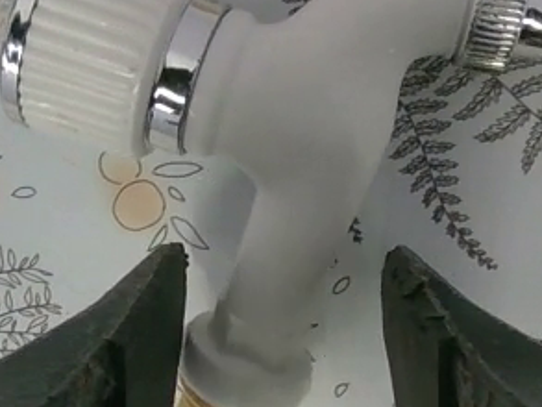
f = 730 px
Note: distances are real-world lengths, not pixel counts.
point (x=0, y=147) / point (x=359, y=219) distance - 8.4 cm.
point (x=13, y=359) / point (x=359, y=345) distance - 8.5 cm.
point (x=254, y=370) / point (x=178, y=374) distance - 1.6 cm.
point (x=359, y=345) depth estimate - 15.9 cm.
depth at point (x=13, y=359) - 9.2 cm.
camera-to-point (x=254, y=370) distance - 14.2 cm.
